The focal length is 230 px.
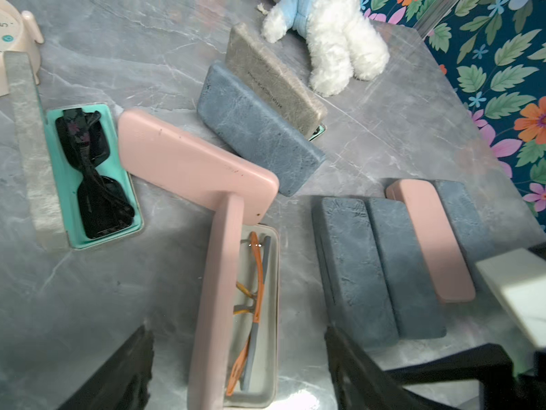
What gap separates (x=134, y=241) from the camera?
0.744 feet

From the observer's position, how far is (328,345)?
10.0 centimetres

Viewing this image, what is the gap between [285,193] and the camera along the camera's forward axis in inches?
11.31

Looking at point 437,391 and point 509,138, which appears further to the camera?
point 509,138

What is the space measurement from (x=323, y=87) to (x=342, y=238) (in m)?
0.259

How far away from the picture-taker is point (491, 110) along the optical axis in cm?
61.3

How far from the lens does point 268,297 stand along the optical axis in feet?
0.839

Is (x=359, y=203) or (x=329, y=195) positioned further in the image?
(x=329, y=195)

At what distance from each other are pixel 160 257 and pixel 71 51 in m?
0.296

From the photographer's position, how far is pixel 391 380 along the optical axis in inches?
2.93

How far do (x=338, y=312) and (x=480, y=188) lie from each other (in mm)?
421

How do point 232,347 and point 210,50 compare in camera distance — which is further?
point 210,50

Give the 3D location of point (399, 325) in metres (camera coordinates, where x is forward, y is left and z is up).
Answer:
(0.271, -0.137, -0.124)

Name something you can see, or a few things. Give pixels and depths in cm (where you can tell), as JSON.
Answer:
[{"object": "closed pink case", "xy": [192, 159], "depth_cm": 21.2}, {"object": "pink glasses case", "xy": [221, 283]}, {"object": "blue-grey case", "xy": [257, 131], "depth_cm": 26.1}]

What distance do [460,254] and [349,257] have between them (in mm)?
185

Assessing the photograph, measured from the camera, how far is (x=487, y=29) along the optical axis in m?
0.598

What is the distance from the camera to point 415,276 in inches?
11.90

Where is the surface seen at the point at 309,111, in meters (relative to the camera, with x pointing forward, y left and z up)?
(0.281, -0.041, 0.105)
